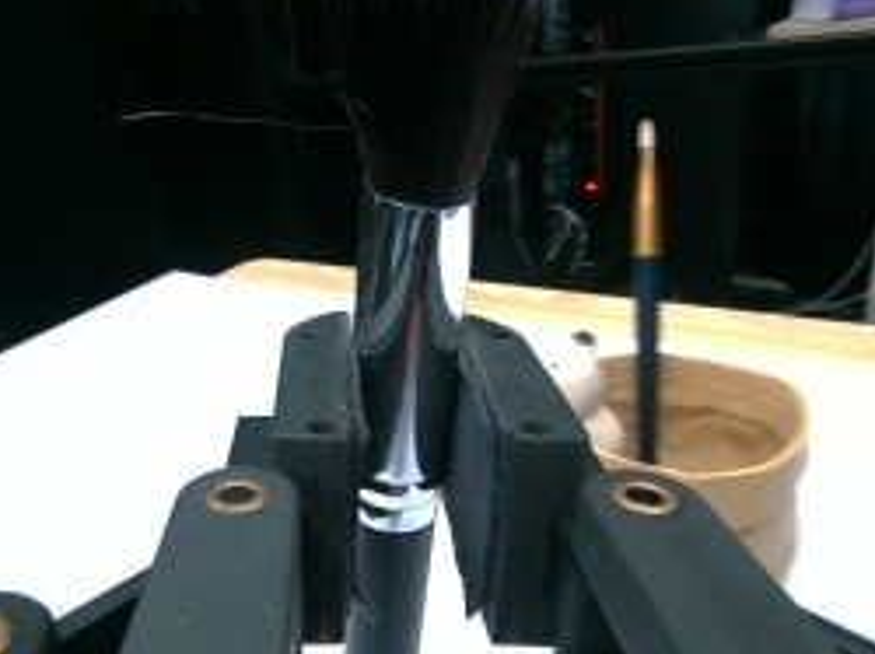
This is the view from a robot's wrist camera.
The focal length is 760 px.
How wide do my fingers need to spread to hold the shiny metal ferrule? 0.012 metres
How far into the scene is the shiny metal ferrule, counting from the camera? 0.086 metres
